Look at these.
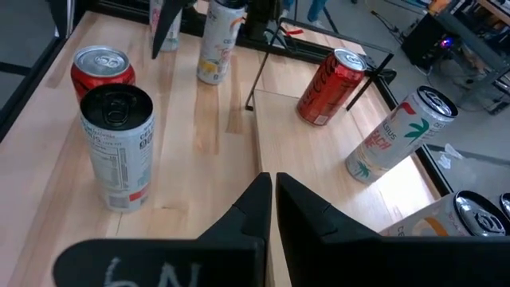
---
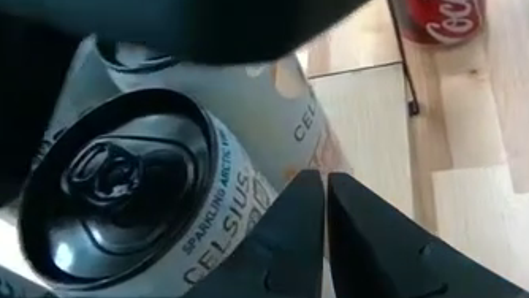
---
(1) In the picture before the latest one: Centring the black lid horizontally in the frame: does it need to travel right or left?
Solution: right
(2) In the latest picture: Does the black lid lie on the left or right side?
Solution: left
